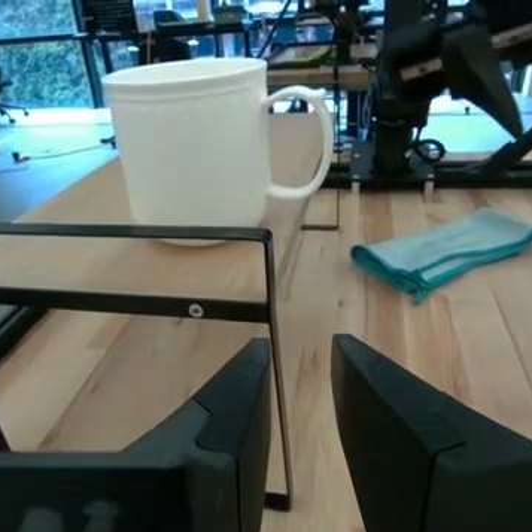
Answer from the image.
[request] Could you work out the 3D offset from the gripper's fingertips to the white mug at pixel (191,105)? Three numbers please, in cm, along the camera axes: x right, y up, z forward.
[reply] (-4.0, 9.9, 12.0)
